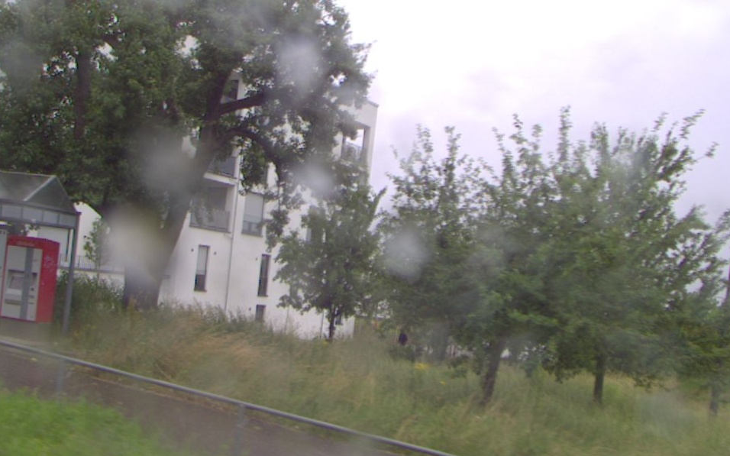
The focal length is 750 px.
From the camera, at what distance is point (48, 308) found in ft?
46.6

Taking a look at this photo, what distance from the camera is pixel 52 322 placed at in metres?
14.3

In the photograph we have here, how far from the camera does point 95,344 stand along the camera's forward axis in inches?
552

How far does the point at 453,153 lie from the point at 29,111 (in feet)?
27.8

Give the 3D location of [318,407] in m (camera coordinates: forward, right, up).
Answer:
(11.16, -0.71, -2.60)

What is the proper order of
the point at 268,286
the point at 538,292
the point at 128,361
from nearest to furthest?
the point at 128,361, the point at 538,292, the point at 268,286

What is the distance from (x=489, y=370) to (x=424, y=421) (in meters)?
4.18

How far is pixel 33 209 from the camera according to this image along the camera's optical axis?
522 inches

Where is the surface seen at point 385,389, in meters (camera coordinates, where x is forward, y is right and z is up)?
(15.02, 0.42, -3.14)

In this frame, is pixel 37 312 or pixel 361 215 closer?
pixel 37 312

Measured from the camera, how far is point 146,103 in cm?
1449

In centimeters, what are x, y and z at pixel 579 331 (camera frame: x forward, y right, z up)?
(1362, 383, -181)

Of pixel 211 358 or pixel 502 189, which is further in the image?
pixel 502 189

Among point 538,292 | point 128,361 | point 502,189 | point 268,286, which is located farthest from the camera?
point 268,286

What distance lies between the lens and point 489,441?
10894 mm

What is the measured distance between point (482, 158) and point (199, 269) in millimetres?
27411

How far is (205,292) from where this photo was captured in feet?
133

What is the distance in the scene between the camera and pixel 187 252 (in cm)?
3926

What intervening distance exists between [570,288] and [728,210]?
34.9 ft

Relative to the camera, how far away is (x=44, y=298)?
14087mm

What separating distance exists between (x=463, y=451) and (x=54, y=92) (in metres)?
12.7

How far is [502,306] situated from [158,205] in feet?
25.4

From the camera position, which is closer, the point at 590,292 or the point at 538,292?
the point at 538,292
